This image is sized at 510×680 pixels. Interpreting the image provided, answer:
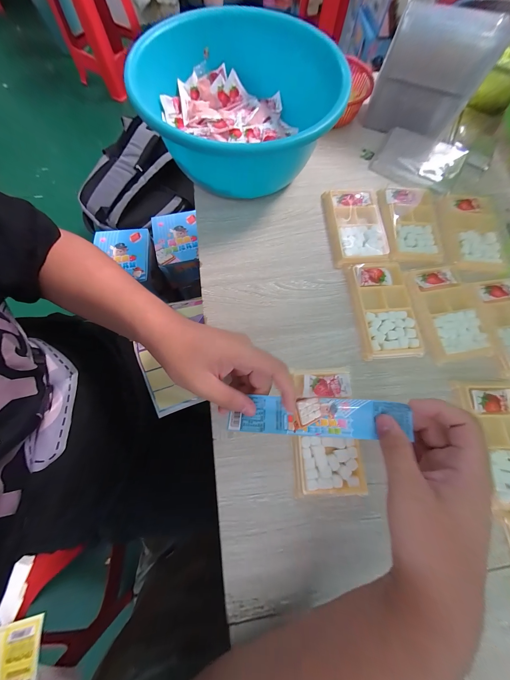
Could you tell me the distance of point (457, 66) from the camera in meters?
0.324

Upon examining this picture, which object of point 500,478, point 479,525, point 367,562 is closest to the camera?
point 479,525

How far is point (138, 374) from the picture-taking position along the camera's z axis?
0.396 meters

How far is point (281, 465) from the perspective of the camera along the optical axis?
0.811ft

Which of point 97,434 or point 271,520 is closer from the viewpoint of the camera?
point 271,520

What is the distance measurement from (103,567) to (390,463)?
1.085 meters

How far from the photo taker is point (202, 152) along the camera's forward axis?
0.258 metres

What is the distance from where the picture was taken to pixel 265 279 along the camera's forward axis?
0.321 m

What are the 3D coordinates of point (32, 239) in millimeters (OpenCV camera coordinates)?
(-248, -112, 245)

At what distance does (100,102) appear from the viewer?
4.647 ft

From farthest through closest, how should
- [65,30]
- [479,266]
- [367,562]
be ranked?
[65,30]
[479,266]
[367,562]

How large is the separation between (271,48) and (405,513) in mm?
603

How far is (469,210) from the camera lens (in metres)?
0.353

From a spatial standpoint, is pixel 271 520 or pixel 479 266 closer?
pixel 271 520

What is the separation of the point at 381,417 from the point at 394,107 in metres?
0.503

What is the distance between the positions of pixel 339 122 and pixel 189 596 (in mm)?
1063

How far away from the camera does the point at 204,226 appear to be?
345 mm

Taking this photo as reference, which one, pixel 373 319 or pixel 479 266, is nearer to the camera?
pixel 373 319

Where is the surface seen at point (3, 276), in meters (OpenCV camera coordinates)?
(-0.268, -0.067, 0.234)

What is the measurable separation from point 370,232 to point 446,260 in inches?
4.66

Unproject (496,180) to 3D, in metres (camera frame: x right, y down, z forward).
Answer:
(0.417, -0.274, 0.384)

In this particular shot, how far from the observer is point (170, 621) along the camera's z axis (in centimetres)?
48.0

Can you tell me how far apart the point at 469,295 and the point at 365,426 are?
0.263 meters
